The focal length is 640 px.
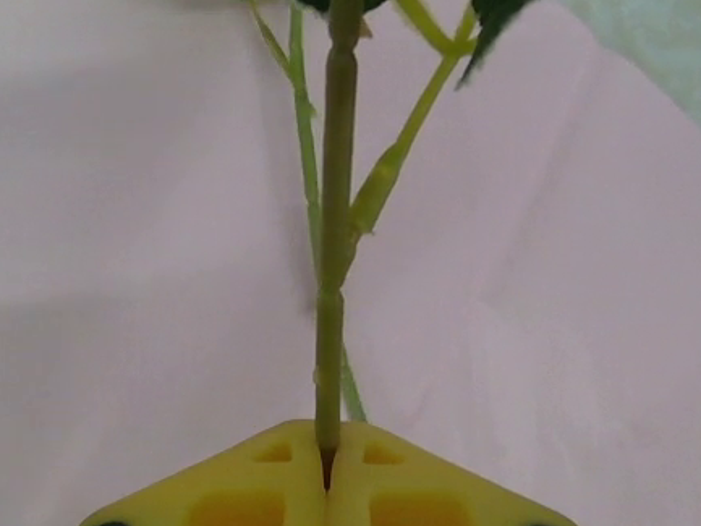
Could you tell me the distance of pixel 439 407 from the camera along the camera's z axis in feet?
0.790

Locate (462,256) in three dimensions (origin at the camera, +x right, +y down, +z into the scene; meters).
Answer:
(0.043, -0.003, 0.246)

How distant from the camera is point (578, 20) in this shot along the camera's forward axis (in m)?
0.278

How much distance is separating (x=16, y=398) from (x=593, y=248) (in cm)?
22.6

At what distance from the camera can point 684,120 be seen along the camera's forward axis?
0.305 metres

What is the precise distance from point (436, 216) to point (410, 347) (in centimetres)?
5.0

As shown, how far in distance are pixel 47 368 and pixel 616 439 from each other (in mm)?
226

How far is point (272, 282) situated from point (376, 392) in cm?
5.5

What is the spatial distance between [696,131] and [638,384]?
4.93 inches

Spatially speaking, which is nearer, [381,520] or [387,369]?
[381,520]

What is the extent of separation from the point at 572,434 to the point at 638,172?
0.120 meters

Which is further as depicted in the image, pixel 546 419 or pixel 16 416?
pixel 546 419

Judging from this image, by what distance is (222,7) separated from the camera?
208 millimetres

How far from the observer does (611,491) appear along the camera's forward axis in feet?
0.907

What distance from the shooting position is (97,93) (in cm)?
19.0

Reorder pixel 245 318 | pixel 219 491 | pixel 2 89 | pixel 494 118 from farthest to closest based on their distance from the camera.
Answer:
1. pixel 494 118
2. pixel 245 318
3. pixel 2 89
4. pixel 219 491

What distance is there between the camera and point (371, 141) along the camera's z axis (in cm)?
23.1

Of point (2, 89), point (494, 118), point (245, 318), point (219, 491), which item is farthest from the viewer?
point (494, 118)

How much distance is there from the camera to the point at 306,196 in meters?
0.219

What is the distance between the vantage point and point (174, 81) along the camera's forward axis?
200 mm

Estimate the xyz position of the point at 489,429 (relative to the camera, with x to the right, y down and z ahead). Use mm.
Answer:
(53, 63, 250)

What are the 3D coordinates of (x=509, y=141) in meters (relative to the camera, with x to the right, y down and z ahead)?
(0.064, -0.049, 0.258)

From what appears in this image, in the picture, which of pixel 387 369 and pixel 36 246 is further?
pixel 387 369
